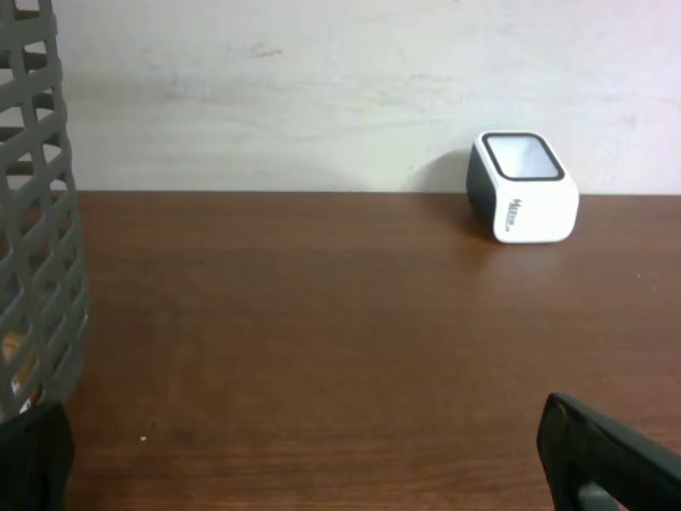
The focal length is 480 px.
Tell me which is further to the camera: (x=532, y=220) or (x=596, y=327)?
(x=532, y=220)

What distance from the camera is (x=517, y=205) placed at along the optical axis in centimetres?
50.6

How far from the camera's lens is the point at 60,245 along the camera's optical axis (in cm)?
25.4

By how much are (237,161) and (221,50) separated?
13.5 centimetres

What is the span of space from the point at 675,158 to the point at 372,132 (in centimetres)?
40.2

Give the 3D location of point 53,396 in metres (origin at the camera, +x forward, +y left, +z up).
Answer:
(0.272, 0.172, -0.084)

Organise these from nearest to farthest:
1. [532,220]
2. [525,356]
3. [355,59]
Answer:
1. [525,356]
2. [532,220]
3. [355,59]

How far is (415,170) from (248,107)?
9.00 inches

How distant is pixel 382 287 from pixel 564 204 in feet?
0.73

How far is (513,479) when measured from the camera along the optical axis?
0.28 metres

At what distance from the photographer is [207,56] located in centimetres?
54.4

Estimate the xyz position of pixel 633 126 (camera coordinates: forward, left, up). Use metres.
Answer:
(0.620, -0.368, 0.163)

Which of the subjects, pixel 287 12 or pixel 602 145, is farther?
pixel 602 145

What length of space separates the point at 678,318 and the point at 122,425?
1.484ft

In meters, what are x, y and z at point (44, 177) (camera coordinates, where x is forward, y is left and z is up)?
(0.228, 0.148, 0.039)

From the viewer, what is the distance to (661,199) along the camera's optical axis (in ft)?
2.15

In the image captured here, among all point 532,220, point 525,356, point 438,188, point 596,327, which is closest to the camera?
point 525,356

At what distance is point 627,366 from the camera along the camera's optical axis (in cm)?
36.9

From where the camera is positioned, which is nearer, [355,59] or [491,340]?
[491,340]

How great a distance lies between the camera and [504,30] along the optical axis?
1.813 ft

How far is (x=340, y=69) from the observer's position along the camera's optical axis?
56.2cm

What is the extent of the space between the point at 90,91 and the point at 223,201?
20.6 centimetres

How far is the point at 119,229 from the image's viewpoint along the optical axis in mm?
518
